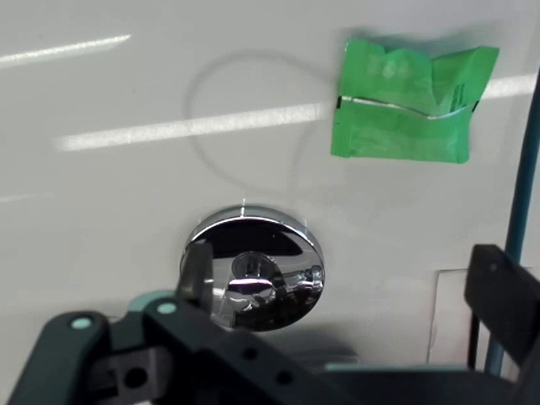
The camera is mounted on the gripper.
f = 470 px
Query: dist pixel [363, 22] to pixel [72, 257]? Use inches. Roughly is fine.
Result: 12 inches
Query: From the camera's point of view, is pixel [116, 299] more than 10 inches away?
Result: yes
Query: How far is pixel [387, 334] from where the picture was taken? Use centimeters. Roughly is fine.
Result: 46 centimeters
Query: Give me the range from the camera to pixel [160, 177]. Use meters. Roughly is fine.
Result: 0.39 meters
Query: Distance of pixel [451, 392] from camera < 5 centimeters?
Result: no
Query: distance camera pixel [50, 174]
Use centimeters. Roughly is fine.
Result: 39 centimeters
